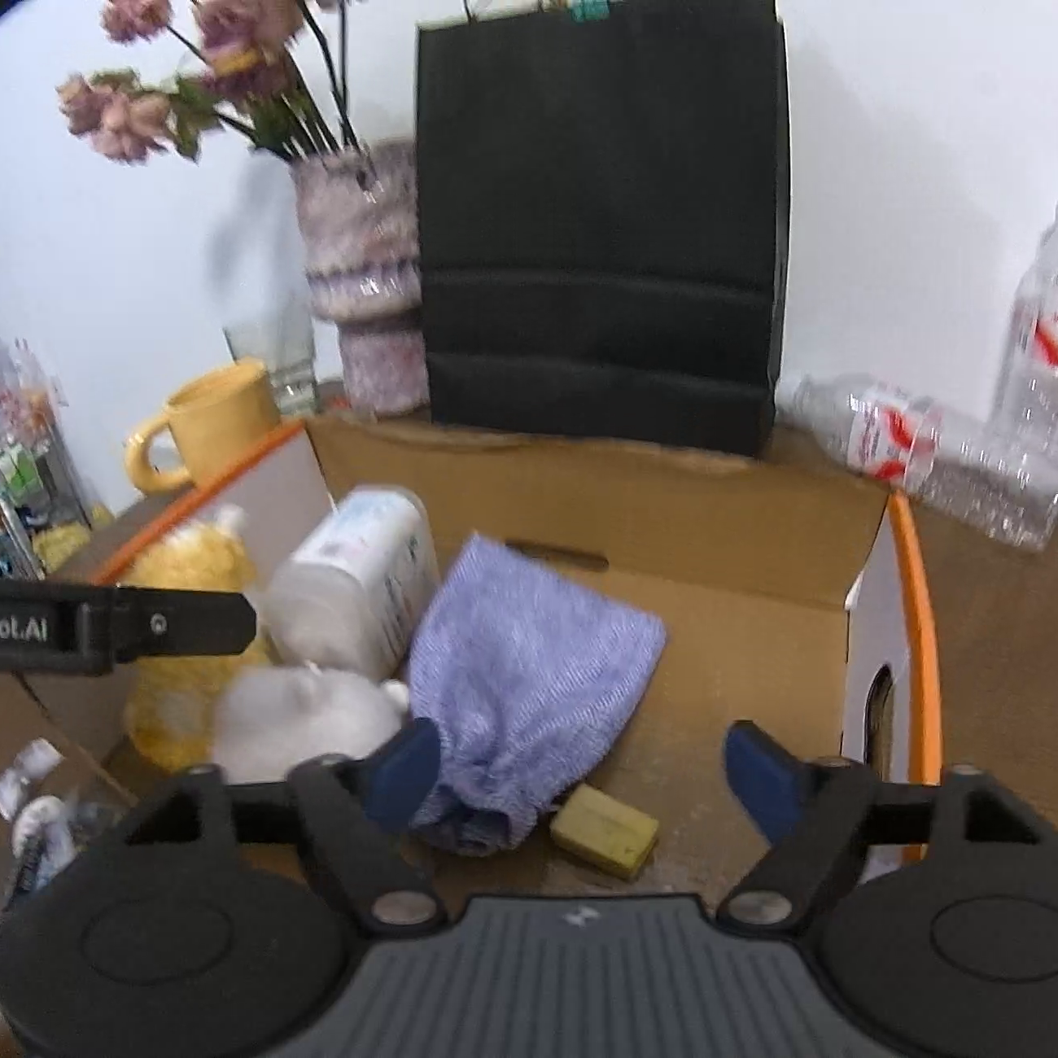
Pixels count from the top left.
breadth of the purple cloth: 7.9 cm.
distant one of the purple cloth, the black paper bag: The black paper bag.
